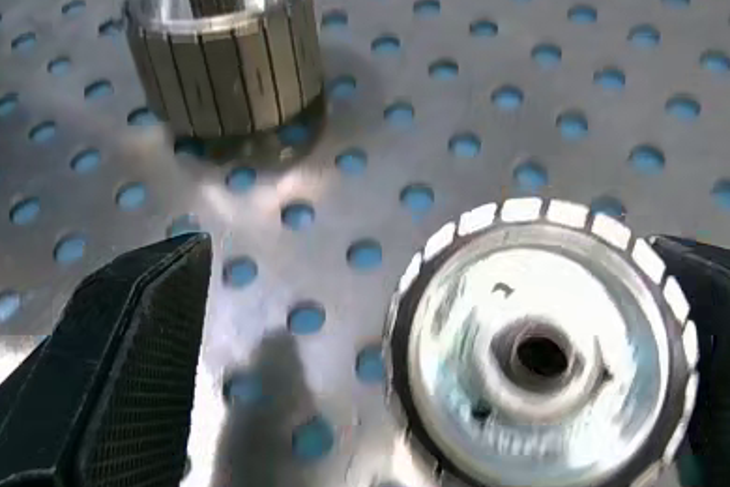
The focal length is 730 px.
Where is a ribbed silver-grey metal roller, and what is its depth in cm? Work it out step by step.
Position in the image: (221, 34)
Edges: (134, 57), (316, 31)
Size in the image = sqrt((316 - 134)^2 + (57 - 31)^2) = 184 px
Actual size: about 3.5 cm
Depth = focal length * actual size / size in the image = 730 * 3.5 / 184 = 13.9 cm
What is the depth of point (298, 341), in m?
0.119
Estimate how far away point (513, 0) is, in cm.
16.9
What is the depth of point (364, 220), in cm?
13.4
